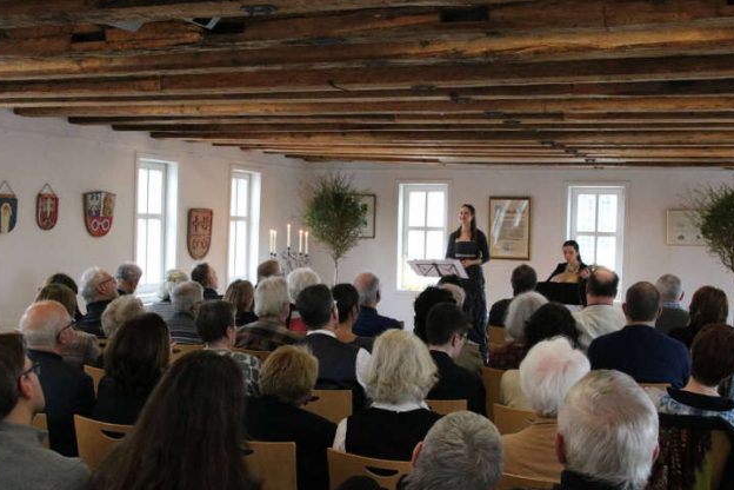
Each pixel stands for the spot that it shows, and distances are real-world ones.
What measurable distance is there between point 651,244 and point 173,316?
751 centimetres

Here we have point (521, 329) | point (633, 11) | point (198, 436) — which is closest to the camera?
point (198, 436)

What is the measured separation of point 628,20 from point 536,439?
175 centimetres

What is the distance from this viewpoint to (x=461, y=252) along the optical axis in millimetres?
8911

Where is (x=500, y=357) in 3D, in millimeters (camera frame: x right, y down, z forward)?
(764, 642, 4656)

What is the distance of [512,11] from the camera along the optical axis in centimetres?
346

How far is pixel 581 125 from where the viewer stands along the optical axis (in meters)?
6.77

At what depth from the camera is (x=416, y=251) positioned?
12344mm

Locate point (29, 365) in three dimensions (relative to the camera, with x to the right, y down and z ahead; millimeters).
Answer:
(-935, 334, 2273)

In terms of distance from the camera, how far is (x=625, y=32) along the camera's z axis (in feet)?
11.8

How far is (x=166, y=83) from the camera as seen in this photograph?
5430 mm

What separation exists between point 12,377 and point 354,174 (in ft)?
34.0

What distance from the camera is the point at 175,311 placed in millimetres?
5656

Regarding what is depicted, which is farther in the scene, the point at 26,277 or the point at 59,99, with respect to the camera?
the point at 26,277

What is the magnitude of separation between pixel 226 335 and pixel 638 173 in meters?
8.35

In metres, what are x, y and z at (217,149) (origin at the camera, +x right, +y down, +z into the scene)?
(-1.86, -1.19, 10.13)

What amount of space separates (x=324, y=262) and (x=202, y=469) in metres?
10.9

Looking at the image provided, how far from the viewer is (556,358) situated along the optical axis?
2.95 m

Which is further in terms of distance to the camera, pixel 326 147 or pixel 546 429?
pixel 326 147

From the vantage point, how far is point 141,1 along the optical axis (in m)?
3.27

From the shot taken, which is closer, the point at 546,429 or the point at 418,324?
the point at 546,429

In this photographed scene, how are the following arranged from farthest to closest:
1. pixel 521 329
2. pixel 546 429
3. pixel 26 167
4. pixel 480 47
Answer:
pixel 26 167 → pixel 521 329 → pixel 480 47 → pixel 546 429

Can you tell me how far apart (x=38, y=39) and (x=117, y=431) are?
2.48 metres
